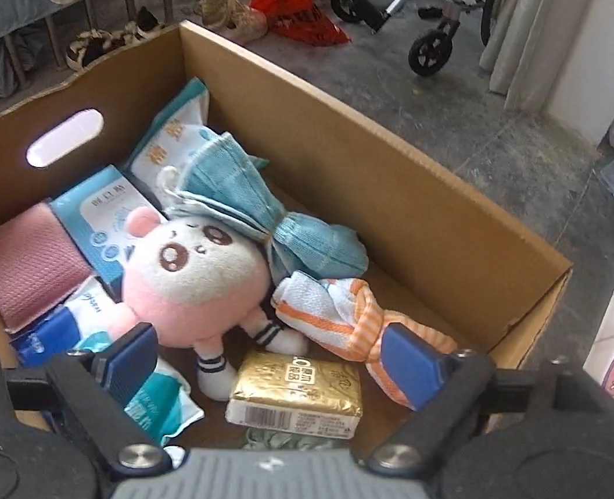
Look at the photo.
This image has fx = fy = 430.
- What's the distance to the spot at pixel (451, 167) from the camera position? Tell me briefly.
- The camera is 1070 millimetres from the spot at pixel (451, 167).
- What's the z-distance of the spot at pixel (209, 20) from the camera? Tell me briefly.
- Close to 1248 millimetres.
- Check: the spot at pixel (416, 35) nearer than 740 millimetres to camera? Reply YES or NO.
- NO
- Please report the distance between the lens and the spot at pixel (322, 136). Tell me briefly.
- Maybe 309 millimetres.
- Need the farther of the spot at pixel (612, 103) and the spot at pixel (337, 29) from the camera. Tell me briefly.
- The spot at pixel (337, 29) is the more distant one.
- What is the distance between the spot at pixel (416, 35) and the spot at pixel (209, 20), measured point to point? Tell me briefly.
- About 773 millimetres, straight-line.
